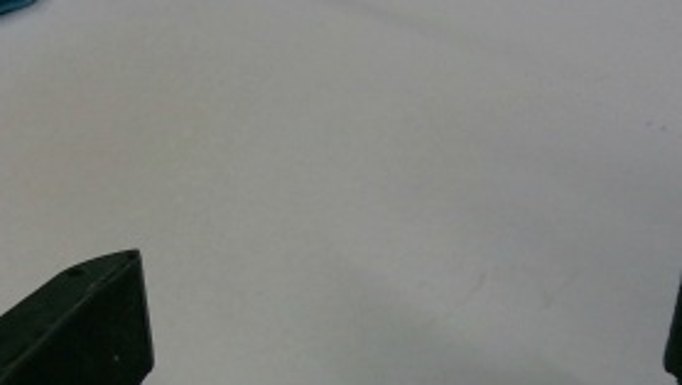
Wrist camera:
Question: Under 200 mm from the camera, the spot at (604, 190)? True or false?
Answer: true

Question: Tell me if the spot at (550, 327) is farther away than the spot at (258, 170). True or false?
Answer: false

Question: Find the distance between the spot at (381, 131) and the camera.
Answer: approximately 198 mm

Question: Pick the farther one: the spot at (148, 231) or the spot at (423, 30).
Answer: the spot at (423, 30)

